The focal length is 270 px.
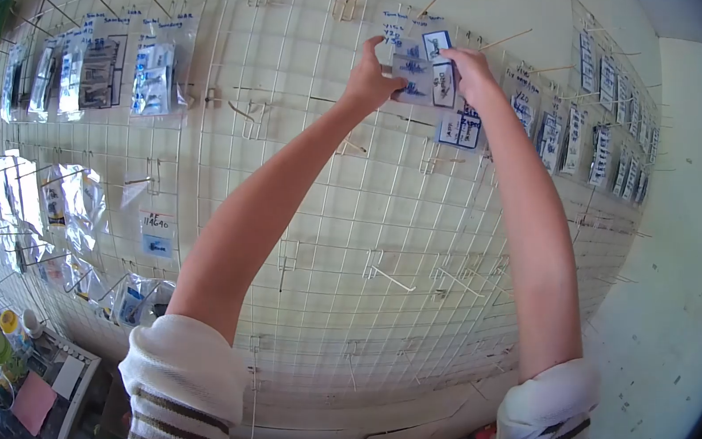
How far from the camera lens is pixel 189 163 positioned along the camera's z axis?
0.410 meters

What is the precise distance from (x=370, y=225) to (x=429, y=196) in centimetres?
12.9

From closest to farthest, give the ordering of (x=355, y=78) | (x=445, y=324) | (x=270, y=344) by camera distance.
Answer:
(x=355, y=78)
(x=270, y=344)
(x=445, y=324)

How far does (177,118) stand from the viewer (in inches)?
14.14

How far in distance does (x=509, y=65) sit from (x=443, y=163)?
0.866 ft

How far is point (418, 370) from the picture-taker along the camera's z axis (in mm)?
797

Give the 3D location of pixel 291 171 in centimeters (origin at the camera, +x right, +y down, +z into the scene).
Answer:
(-5.1, -4.0, 22.4)

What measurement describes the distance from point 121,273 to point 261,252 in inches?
19.98

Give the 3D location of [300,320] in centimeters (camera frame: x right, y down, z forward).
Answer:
(-11.5, 23.6, 59.5)

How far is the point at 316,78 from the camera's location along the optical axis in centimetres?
39.5

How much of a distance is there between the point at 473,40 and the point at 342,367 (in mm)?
861

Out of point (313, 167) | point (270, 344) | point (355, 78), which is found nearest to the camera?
point (313, 167)

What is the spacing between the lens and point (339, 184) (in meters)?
0.484

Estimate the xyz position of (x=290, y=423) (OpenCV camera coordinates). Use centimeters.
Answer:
(-22.5, 80.9, 82.9)

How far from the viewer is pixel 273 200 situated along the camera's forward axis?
21.5cm

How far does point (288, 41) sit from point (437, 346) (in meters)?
0.874

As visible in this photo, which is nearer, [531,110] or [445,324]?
[531,110]

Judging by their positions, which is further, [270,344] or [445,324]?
[445,324]

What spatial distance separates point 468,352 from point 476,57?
89.5 cm

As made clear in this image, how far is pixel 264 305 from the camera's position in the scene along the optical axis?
55.3 cm

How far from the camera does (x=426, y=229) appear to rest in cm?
55.5

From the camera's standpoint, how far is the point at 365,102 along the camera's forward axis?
0.275 metres
